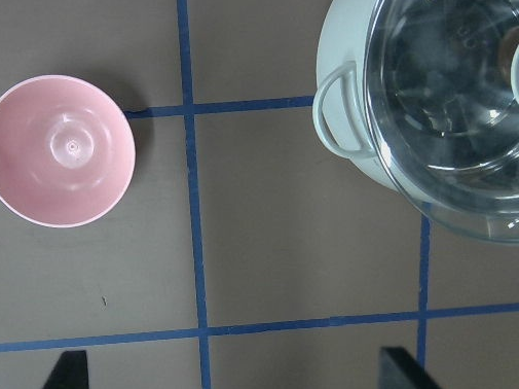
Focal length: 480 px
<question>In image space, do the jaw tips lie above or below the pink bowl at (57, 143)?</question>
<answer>Below.</answer>
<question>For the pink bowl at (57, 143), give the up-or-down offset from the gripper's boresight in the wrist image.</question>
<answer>7 cm up.</answer>
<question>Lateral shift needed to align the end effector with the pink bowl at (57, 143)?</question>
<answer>14 cm left.</answer>
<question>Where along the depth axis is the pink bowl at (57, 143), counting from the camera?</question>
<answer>Around 46 cm.</answer>
